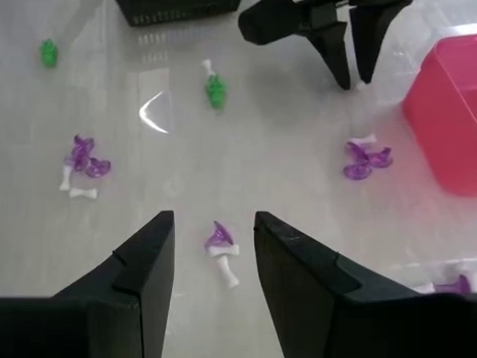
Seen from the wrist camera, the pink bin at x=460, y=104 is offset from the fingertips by 194 millimeters right.
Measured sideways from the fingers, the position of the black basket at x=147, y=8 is 58 millimeters left.
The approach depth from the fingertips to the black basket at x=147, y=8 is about 307 millimeters.
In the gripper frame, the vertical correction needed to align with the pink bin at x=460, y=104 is 17 millimeters up.
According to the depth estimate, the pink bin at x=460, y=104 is 250 millimeters from the camera.
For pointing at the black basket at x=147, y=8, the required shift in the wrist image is up.
